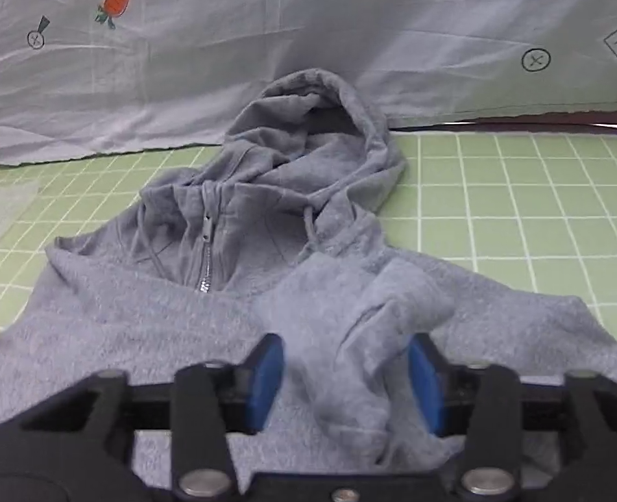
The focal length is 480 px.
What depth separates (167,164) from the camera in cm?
49.8

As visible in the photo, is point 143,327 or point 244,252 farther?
point 244,252

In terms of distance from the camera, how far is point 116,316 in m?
0.30

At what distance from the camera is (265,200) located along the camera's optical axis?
329 millimetres

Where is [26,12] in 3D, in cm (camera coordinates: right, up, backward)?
(-36.1, 28.9, -47.7)

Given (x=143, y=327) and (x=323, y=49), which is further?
(x=323, y=49)

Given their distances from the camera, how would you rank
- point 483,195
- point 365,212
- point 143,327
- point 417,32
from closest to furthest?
1. point 143,327
2. point 365,212
3. point 483,195
4. point 417,32

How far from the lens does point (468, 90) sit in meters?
0.42

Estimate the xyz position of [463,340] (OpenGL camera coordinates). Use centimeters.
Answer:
(8.4, -5.0, -25.2)

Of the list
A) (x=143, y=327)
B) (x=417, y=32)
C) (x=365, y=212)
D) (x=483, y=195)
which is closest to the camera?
(x=143, y=327)

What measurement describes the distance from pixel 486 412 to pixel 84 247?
377mm

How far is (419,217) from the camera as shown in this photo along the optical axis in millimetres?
363

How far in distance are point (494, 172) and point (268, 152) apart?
0.20 meters

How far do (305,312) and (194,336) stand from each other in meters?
0.08

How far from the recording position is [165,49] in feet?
1.58

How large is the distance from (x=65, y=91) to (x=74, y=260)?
1.051 ft

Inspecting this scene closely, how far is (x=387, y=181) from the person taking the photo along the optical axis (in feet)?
1.22

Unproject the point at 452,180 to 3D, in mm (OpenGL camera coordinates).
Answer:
(122, 59, -395)

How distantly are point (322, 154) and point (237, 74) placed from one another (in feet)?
0.50

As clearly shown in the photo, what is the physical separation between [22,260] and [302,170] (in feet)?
0.91

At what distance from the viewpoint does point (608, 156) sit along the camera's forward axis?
38.9cm

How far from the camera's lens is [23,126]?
0.58m

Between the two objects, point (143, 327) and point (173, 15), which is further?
point (173, 15)
